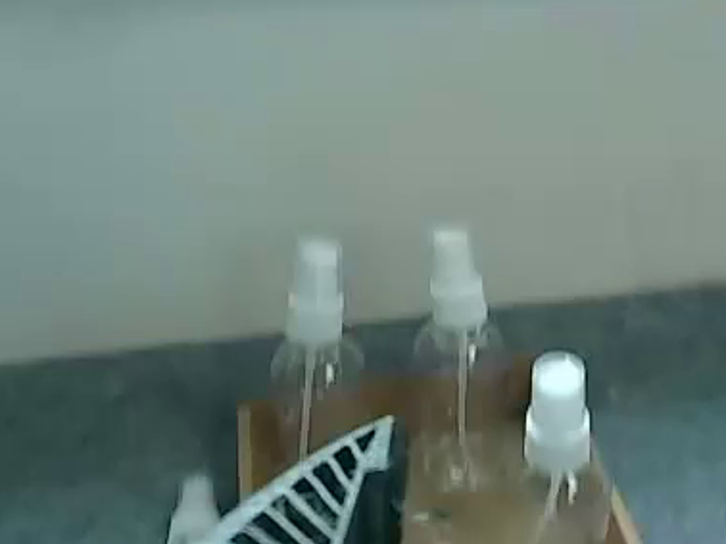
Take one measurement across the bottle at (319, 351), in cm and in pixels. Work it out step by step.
Physical size ≈ 3.5 cm
Endpoints: (277, 351), (360, 351)
Apparent size = 360 - 277 = 83 px
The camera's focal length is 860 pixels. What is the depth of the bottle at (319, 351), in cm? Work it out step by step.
Depth = focal length * physical size / apparent size = 860 * 3.5 / 83 = 36.3 cm
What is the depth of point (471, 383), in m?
0.376
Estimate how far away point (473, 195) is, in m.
0.486
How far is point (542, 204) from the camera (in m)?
0.497
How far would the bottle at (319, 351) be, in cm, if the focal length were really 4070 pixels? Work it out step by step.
Depth = focal length * physical size / apparent size = 4070 * 3.5 / 83 = 171.6 cm
